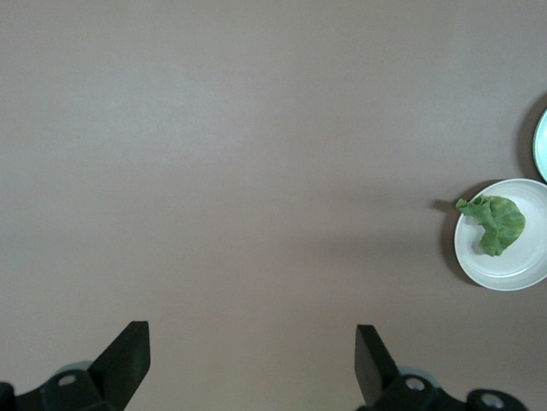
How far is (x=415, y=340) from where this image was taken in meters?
0.653

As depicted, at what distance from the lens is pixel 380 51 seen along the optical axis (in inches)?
22.60

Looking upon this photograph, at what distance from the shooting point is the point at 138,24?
57.5 centimetres

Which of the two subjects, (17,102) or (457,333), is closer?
(17,102)

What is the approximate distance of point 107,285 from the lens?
64.8cm

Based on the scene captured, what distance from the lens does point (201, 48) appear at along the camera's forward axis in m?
0.579

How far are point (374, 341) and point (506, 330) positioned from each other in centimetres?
67.6

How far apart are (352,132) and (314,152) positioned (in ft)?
0.237

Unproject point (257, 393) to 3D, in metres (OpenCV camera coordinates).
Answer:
(-0.032, 0.366, 0.677)

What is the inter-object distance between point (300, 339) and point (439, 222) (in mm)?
333

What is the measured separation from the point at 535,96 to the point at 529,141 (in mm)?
74

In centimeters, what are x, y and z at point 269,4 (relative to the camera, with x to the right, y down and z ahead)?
(-0.6, -32.5, 56.6)

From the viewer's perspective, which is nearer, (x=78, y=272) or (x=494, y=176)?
(x=494, y=176)

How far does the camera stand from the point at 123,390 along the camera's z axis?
0.125 meters

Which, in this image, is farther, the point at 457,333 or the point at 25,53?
the point at 457,333

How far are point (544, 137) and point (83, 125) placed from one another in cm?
77.8

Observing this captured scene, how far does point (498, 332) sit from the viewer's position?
25.46 inches

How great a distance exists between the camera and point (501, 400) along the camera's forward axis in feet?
0.307

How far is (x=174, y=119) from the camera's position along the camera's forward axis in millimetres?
598

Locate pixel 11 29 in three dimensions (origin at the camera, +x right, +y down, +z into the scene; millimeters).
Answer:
(-433, -290, 580)

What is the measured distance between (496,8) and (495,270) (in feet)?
1.434
